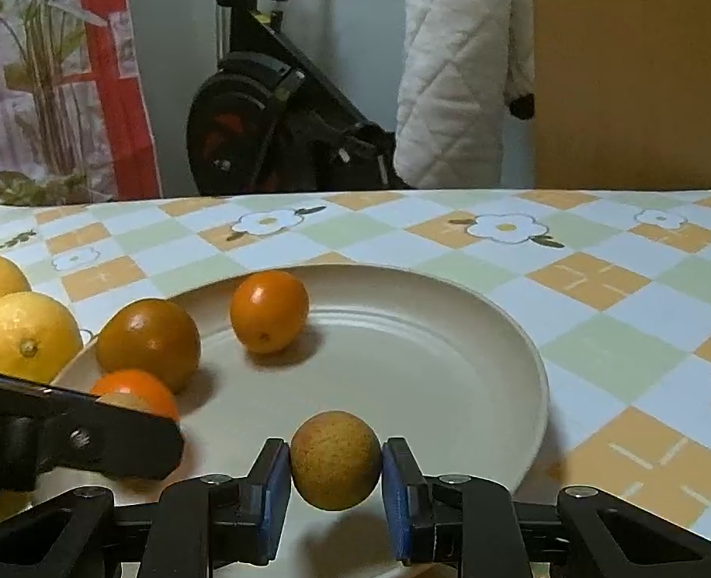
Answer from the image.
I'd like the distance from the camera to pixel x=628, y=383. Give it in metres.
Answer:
~0.225 m.
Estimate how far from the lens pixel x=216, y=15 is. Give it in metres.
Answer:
~1.545 m.
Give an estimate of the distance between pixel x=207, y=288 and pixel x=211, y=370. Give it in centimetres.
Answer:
~4.8 cm.
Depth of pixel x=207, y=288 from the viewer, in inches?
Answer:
~11.2 in.
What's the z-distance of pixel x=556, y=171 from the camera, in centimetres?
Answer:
~60.2 cm.
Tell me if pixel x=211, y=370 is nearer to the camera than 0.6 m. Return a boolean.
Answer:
True
